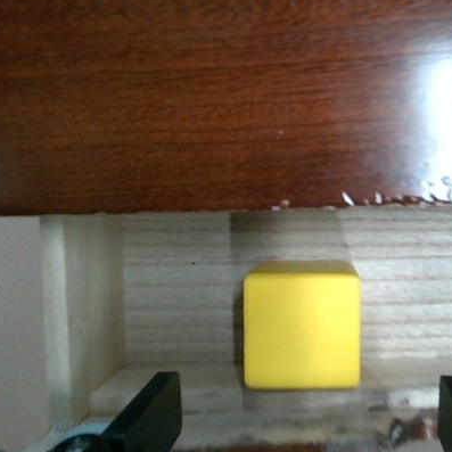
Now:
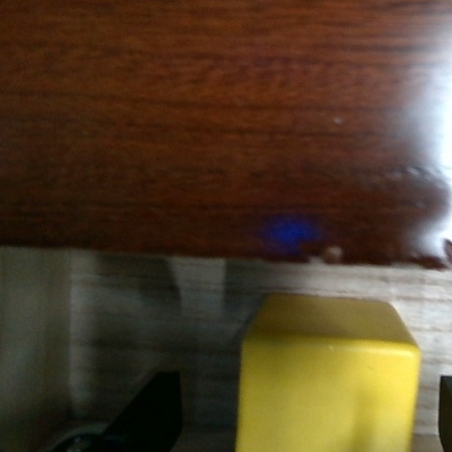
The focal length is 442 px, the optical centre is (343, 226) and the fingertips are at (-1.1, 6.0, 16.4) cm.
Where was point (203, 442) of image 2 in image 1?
[223, 371]
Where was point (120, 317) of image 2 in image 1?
[158, 287]
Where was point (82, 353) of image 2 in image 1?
[133, 315]
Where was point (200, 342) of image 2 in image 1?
[217, 301]
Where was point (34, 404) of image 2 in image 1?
[106, 346]
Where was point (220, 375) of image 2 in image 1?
[232, 324]
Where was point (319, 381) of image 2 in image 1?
[295, 302]
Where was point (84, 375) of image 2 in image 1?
[136, 331]
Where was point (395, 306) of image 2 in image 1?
[354, 264]
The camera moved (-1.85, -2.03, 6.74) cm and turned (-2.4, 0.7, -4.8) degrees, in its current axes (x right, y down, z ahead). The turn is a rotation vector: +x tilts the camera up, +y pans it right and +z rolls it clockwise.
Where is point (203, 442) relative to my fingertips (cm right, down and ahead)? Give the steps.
Same point in image 1: (223, 371)
Lens distortion: small
With the camera's turn undone = (223, 371) rotated by (2.4, -0.7, 4.8) degrees = (208, 341)
Parallax in y = 341 - 442 = -101 px
Pixels from centre = 341 - 226 = 115 px
Depth = (focal length × move down - pixels from centre × move ahead) / parallax = (442 × (-2.03) - 115 × 6.74) / (-101) = (-897.26 - 775.1) / (-101) = -1672.36 / (-101) = 16.6 cm
Right of the camera ≈ -5.3 cm
Down from the camera ≈ 8.2 cm
Offset = (right, down, depth) - fingertips = (-5.3, 8.2, 16.6) - (-1.1, 6.0, 16.4) = (-4.2, 2.2, 0.2) cm
If I closed now, would that point be between the fingertips? no
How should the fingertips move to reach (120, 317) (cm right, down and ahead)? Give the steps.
Same point in image 1: (158, 287)
Lens distortion: small
With the camera's turn undone = (158, 287) rotated by (2.4, -0.7, 4.8) degrees = (149, 253)
Parallax in y = 253 - 317 = -64 px
Pixels from centre = 253 - 226 = 27 px
Depth = (focal length × move down - pixels from centre × move ahead) / parallax = (442 × (-2.03) - 27 × 6.74) / (-64) = (-897.26 - 181.98) / (-64) = -1079.24 / (-64) = 16.9 cm
Right of the camera = (x - centre x) × depth / focal length = (120 - 343) × 16.9 / 442 = -8.5 cm
Down from the camera = (y - centre y) × depth / focal length = (317 - 226) × 16.9 / 442 = 3.5 cm
Offset = (right, down, depth) - fingertips = (-8.5, 3.5, 16.9) - (-1.1, 6.0, 16.4) = (-7.4, -2.5, 0.5) cm
If I closed now, would that point be between the fingertips? no
